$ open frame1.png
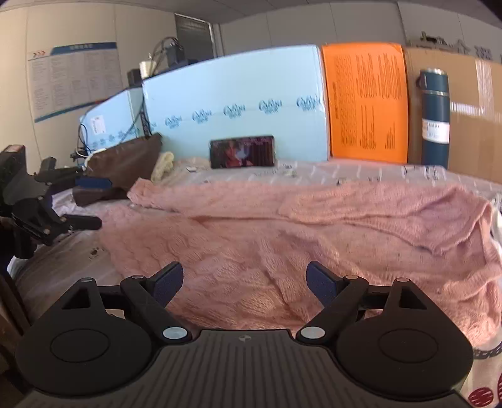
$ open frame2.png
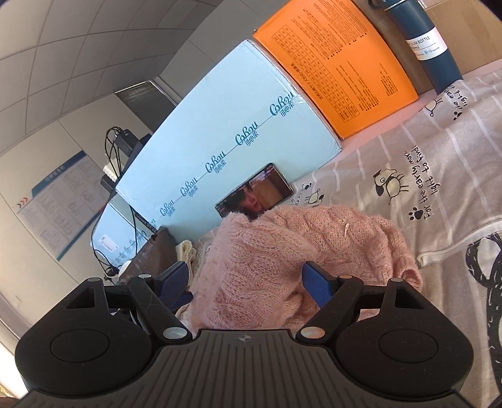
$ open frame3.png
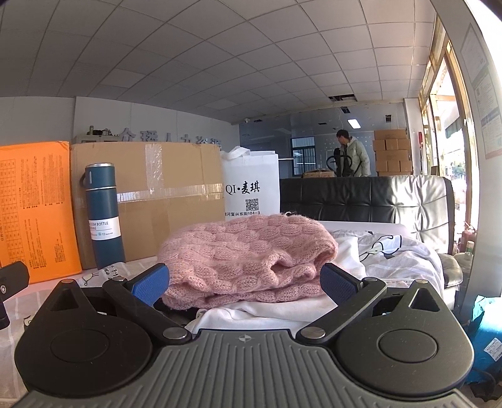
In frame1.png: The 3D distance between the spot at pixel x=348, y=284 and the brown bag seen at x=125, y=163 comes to 53.0 centimeters.
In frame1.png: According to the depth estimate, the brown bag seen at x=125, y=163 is 48.8 centimeters from the camera.
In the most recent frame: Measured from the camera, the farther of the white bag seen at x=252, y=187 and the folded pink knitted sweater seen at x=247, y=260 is the white bag.
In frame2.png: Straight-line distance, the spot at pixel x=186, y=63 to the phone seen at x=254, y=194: 419.8 centimeters.
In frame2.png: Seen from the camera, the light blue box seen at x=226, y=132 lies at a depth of 42.2 centimeters.
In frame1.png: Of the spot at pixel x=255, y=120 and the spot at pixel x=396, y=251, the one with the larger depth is the spot at pixel x=255, y=120.
